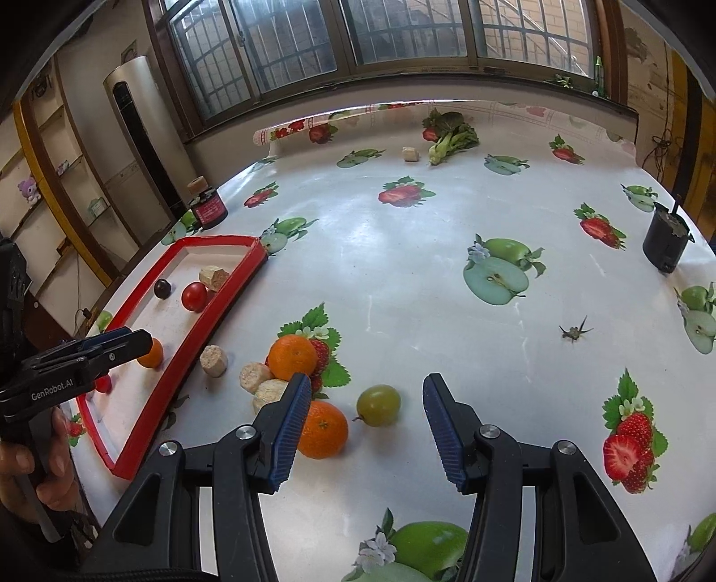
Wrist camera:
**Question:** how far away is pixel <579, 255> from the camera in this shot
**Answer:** 21.7 centimetres.

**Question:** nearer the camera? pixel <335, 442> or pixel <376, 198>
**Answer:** Pixel <335, 442>.

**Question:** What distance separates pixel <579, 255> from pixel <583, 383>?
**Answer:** 14.5 centimetres.

